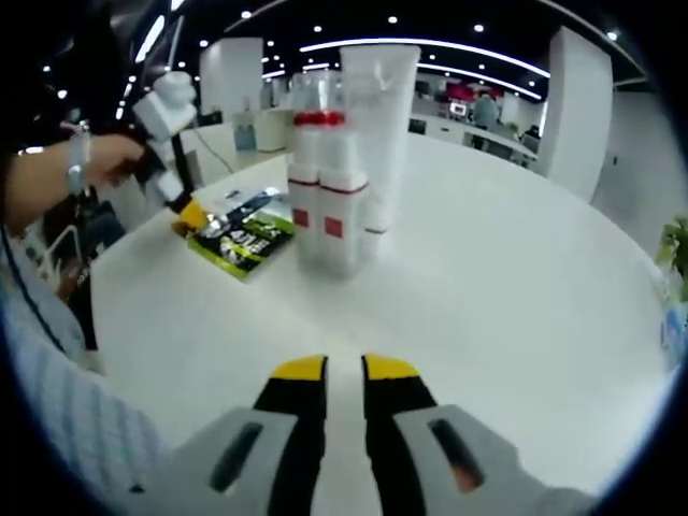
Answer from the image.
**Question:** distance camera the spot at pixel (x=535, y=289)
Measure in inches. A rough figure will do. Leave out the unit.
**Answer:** 8

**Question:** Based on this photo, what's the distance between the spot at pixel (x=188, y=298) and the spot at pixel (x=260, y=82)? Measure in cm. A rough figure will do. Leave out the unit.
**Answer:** 426

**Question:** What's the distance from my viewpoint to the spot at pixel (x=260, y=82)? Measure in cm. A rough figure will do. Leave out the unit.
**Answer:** 284

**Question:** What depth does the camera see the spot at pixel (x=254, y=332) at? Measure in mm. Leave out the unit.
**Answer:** 156

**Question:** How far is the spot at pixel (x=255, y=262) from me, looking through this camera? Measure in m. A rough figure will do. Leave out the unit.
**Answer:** 0.21

